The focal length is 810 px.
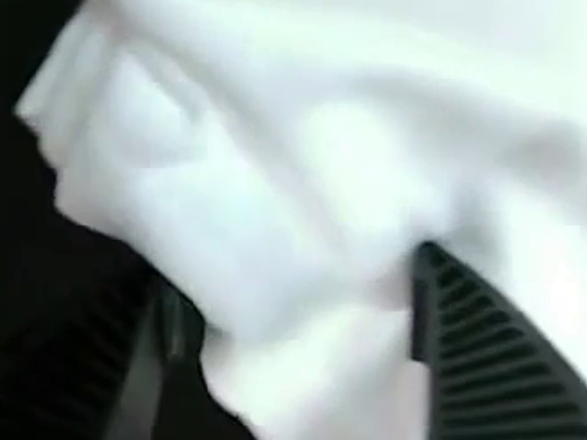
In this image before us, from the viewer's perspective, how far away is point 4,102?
10.8cm

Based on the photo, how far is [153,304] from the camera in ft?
0.373

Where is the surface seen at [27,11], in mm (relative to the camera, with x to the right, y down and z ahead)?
(-34, -27, 101)

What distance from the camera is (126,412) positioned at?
0.100 meters

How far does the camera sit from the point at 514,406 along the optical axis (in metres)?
0.096

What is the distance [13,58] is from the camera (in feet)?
0.341

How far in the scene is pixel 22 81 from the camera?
0.106 metres

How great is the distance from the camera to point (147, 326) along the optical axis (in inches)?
4.36

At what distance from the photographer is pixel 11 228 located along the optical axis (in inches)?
4.70

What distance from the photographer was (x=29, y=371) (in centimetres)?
9.7
